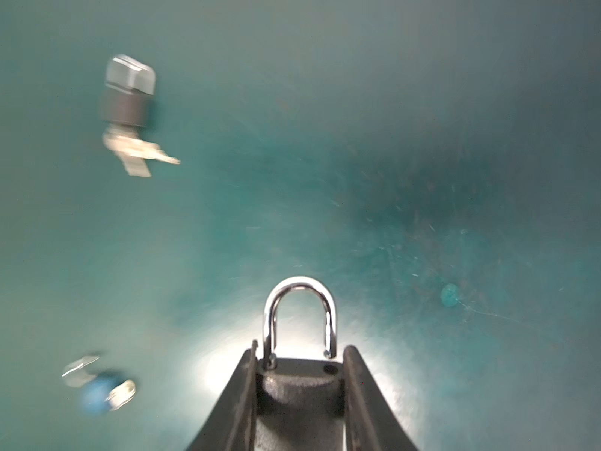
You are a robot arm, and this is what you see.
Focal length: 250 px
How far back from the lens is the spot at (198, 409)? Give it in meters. ~0.228 meters
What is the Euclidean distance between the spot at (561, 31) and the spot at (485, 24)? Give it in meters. ~0.047 meters
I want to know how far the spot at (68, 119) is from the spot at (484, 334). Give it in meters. ~0.425 meters
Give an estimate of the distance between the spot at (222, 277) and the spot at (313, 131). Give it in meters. ~0.141 meters
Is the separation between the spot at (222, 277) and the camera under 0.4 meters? yes
